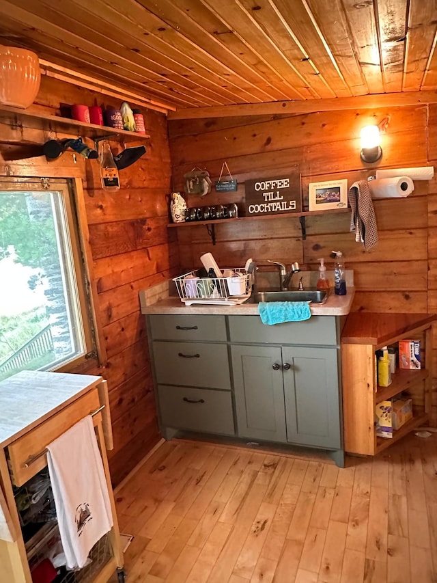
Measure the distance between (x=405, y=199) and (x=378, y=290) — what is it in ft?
1.87

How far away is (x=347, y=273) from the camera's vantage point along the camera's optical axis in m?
2.77

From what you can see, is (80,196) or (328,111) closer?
(80,196)

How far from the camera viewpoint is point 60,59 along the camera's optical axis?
1.80m

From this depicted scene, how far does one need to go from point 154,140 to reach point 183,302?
3.52 feet

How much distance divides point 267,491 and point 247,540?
14.2 inches

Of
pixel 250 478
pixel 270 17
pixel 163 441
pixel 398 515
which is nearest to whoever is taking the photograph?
pixel 270 17

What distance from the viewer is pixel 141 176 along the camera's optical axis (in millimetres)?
2678

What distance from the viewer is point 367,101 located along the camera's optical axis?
2.52 m

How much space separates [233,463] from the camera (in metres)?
2.61

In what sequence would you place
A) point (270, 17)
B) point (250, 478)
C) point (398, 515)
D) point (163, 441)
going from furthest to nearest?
point (163, 441)
point (250, 478)
point (398, 515)
point (270, 17)

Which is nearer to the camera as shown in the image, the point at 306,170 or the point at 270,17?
the point at 270,17

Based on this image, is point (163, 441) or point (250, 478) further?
point (163, 441)

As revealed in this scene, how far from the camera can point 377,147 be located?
256cm

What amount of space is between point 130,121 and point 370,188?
4.55 ft

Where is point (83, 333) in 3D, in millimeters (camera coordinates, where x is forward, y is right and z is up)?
(2230, -688, -213)

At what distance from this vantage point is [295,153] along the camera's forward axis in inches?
109

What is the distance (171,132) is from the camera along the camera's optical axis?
3.01m

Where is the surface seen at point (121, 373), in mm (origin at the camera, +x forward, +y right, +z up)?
(2518, -557, -472)

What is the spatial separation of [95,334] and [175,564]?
1128 millimetres

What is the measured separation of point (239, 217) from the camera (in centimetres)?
286

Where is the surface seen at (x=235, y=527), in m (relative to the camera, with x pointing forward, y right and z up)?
(2.10, 0.08, -1.13)

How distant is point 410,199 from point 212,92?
4.29ft
